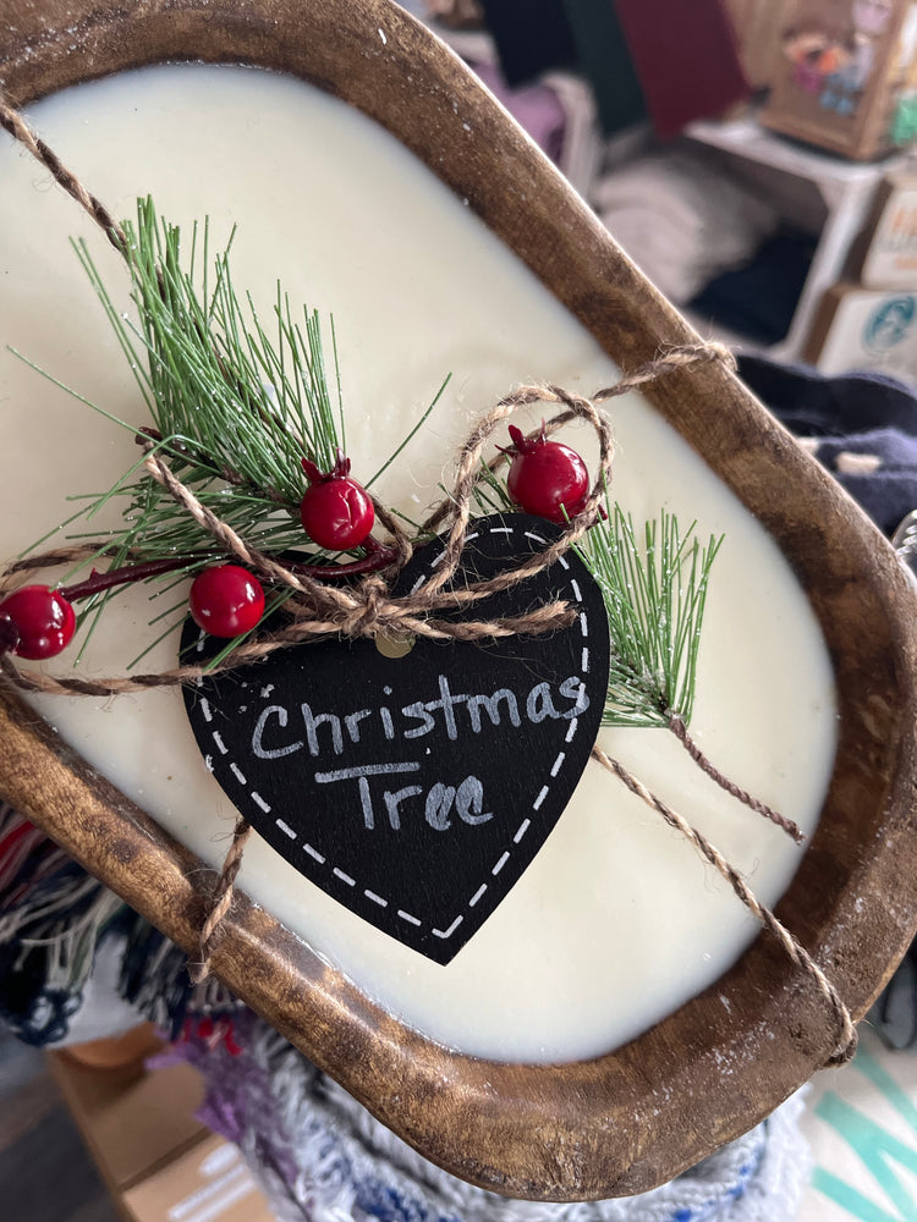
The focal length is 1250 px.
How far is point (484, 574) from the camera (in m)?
0.23
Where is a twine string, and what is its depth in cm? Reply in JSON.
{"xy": [748, 901], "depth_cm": 26.1}
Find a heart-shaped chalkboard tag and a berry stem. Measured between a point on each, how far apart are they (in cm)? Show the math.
Heart-shaped chalkboard tag: pixel (417, 746), depth ≈ 23.4 cm
Berry stem: pixel (176, 565), depth ≈ 22.4 cm
Gap across the image ≈ 5.4 cm
Depth gap = 23.4 - 22.4 = 1.0 cm
Distance = sqrt(gap across the image^2 + depth gap^2) = sqrt(5.4^2 + 1.0^2) = 5.5 cm
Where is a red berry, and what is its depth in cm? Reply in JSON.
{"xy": [547, 477], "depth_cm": 23.2}
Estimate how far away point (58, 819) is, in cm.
22.2
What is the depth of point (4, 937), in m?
0.33
